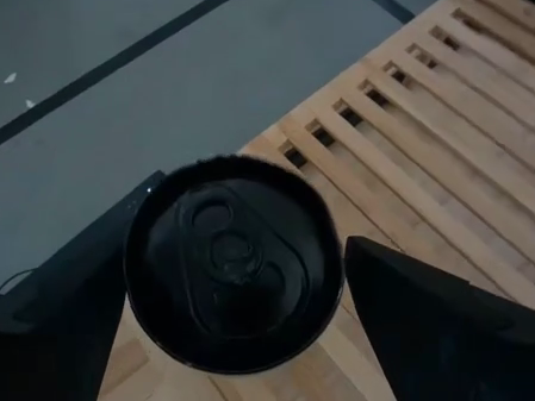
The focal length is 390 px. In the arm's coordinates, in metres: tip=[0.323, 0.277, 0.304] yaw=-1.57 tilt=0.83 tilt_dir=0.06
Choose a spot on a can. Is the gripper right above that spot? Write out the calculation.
Can: at (234, 275)
Going straight down, the gripper lands at: (248, 257)
Gap right in the picture ≈ -0.004 m
Gap up in the picture ≈ -0.011 m
Picture right, in the arm's axes = (cos(yaw), sin(yaw)) = (cos(-1.57), sin(-1.57)) = (0.001, -1.000)
Picture up, in the arm's axes = (-sin(yaw), cos(yaw)) = (1.000, 0.001)
Move = gap right × picture right + gap up × picture up = -0.004 × (0.001, -1.000) + (-0.011) × (1.000, 0.001) = (-0.011, 0.004) m
Goal = tip + move = (0.323, 0.277) + (-0.011, 0.004) = (0.312, 0.281) m
Distance to move = √((-0.011)² + 0.004²) = 0.012 m
Lined up (within 0.02 m)? 0.012 < 0.02, so yes
